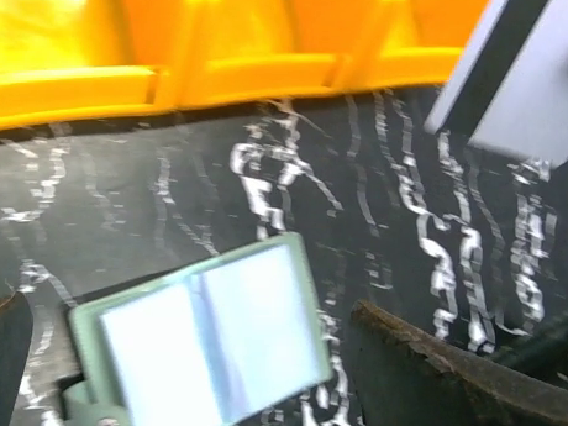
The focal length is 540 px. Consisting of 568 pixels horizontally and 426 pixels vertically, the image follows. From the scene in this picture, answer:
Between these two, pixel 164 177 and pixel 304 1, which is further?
pixel 304 1

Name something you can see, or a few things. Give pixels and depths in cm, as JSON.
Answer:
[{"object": "held card", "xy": [562, 47], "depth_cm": 20.1}, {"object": "orange tray", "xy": [50, 90], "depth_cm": 23.8}]

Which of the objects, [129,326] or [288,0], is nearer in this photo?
[129,326]

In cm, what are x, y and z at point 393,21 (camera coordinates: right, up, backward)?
(6.1, 11.1, -33.1)

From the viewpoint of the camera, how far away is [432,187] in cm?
44.5

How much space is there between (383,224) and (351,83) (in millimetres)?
111

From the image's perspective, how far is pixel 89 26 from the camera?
0.957ft

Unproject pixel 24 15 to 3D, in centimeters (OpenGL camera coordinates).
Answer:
(-13.8, 10.6, -27.1)

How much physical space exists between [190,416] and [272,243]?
0.12 m

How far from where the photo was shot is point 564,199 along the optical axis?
1.801 ft

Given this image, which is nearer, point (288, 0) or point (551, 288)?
point (288, 0)

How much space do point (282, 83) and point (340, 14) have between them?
5.8cm

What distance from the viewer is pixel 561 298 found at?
21.13 inches

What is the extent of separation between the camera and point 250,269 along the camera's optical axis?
332 millimetres

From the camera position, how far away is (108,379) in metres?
0.27

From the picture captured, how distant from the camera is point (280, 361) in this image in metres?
0.34

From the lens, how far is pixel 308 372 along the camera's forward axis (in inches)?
13.89

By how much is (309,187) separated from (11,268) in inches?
7.92
